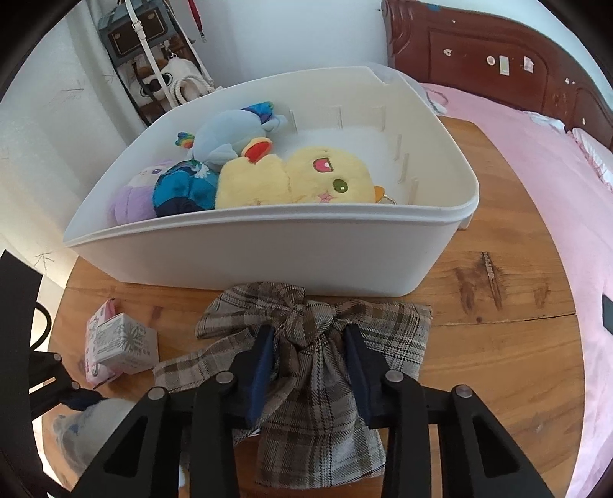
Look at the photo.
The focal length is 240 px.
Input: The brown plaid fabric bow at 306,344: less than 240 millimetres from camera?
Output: yep
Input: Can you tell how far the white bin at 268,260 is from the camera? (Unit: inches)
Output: 4.3 inches
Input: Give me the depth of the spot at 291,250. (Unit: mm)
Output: 98 millimetres
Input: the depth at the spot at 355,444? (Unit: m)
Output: 0.090 metres
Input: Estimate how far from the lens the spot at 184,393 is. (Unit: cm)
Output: 6.9 centimetres
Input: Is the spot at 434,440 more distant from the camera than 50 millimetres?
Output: yep
